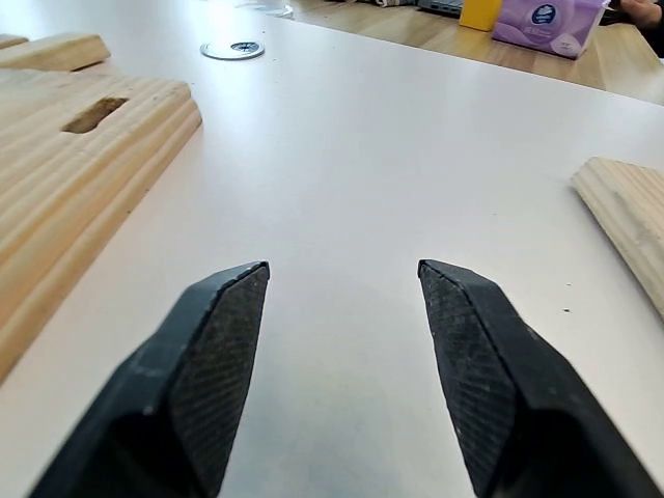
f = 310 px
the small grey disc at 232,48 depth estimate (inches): 12.4
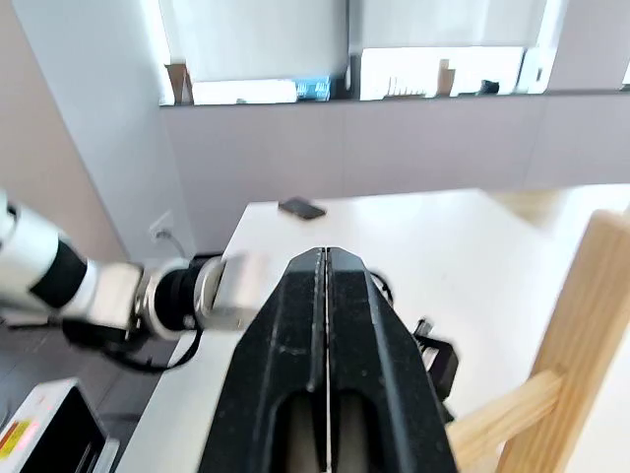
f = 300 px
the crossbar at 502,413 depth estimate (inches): 6.0
